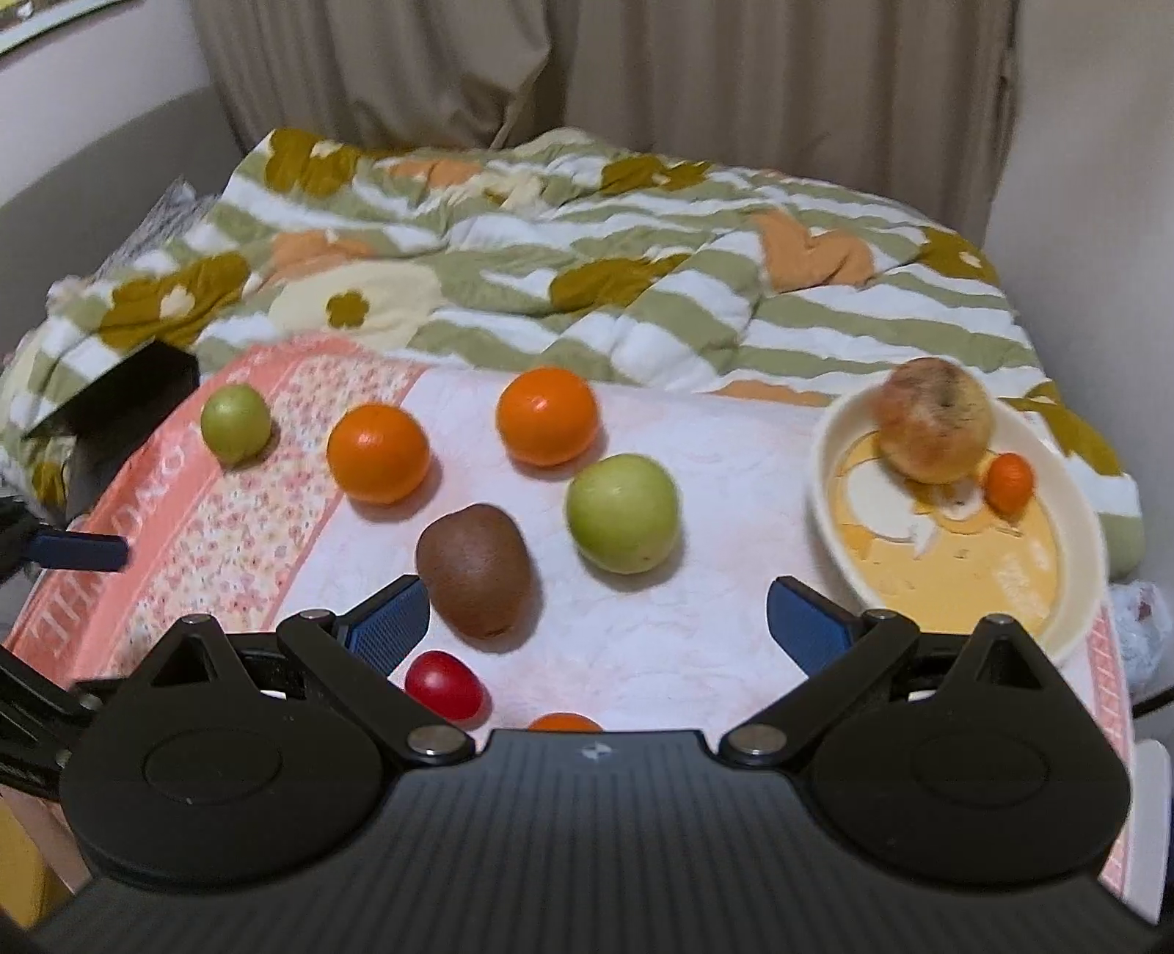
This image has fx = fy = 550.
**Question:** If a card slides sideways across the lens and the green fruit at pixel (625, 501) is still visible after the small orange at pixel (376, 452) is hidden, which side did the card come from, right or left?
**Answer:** Left

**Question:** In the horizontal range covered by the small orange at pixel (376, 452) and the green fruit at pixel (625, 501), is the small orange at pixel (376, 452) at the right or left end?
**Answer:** Left

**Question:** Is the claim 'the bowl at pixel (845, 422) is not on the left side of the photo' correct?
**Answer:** Yes

